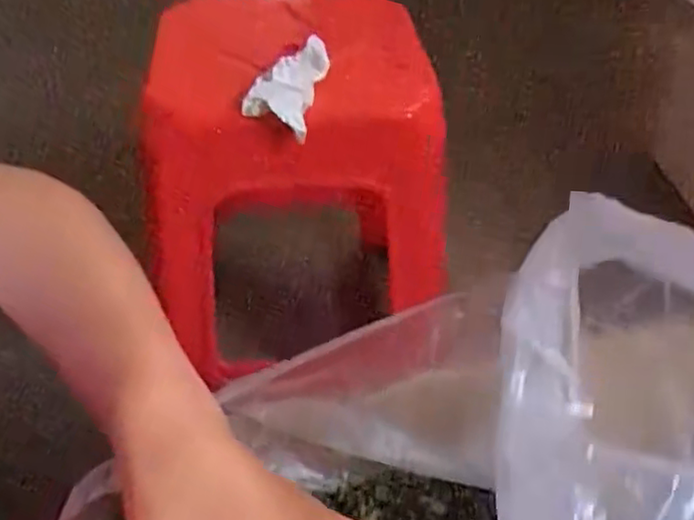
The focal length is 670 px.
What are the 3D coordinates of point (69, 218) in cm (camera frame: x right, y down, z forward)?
(-14.3, -2.1, 34.4)

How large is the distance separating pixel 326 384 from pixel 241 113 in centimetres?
35.7

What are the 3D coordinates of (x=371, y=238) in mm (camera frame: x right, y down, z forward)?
(24, -21, 654)

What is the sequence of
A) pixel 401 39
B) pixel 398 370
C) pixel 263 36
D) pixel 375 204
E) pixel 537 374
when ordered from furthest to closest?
pixel 263 36
pixel 375 204
pixel 401 39
pixel 398 370
pixel 537 374

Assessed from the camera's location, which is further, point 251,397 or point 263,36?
point 263,36

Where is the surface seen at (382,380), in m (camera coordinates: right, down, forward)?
(0.016, 0.056, 0.310)

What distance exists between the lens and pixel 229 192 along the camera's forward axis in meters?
0.66

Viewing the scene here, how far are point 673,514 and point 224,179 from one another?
1.851 ft

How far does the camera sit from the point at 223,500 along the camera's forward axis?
22.3 cm

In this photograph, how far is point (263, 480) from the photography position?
23.1cm

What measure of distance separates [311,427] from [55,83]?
443 millimetres

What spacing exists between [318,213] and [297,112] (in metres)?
0.11

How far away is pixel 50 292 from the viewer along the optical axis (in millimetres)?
319

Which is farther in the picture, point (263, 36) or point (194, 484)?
point (263, 36)

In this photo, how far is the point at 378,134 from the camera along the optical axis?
607 millimetres

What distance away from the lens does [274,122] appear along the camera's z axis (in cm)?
59.3

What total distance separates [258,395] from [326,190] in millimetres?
338

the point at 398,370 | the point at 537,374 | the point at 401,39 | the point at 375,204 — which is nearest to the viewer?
the point at 537,374

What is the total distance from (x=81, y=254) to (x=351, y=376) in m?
0.15

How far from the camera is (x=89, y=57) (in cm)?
57.5

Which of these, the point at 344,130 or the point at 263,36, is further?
the point at 263,36

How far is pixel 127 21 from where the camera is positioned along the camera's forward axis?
0.54 meters

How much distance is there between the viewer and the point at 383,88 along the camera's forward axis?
605mm
